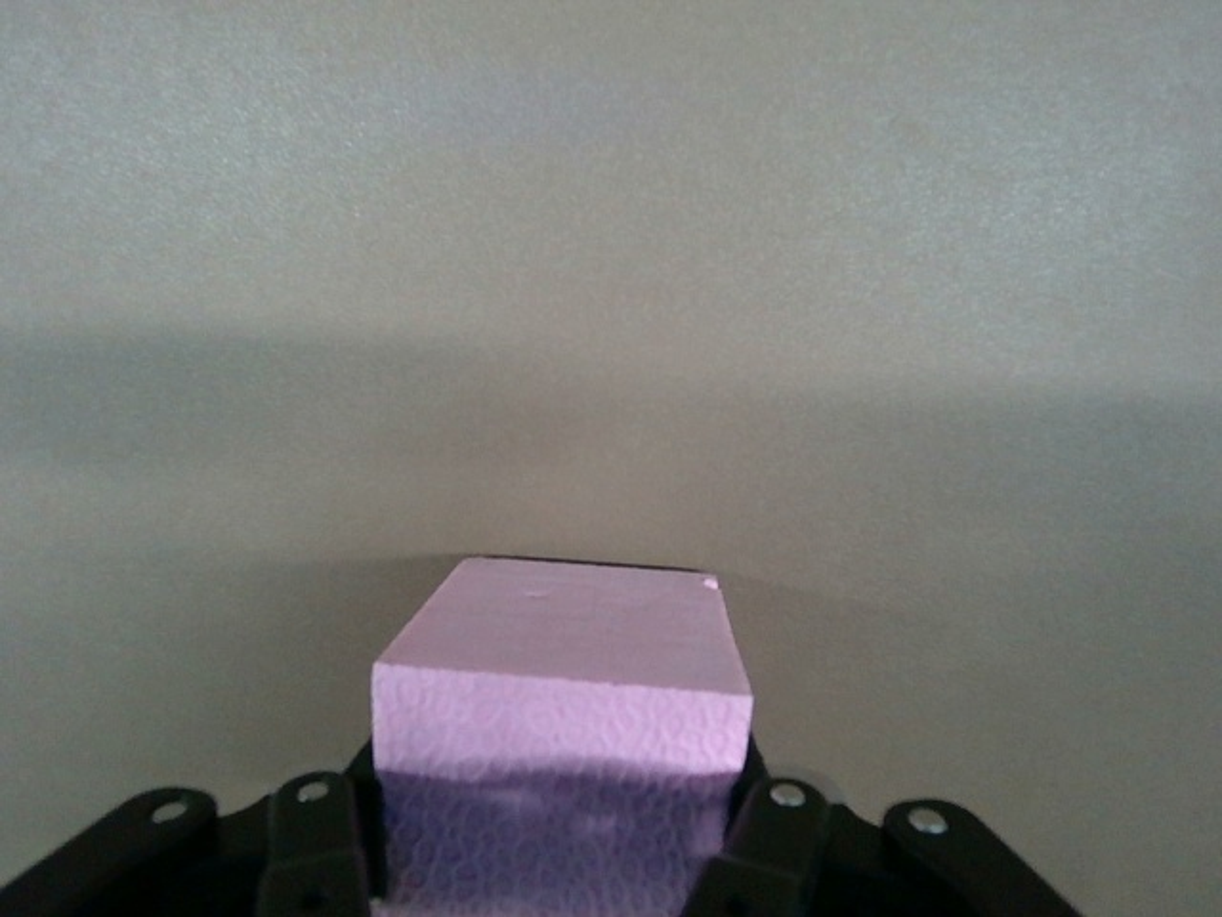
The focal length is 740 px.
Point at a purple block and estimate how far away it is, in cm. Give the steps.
Location: (562, 705)
Opposite edges: (374, 735), (746, 740)
Size in pixels = √((746 - 374)² + (740 - 735)²) = 372 px
Actual size ≈ 5.8 cm
Distance from the camera = focal length × actual size / size in pixels = 740 × 5.8 / 372 = 11.5 cm
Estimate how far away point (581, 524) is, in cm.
17.6
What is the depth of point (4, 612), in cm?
18.4
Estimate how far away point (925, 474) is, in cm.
17.2
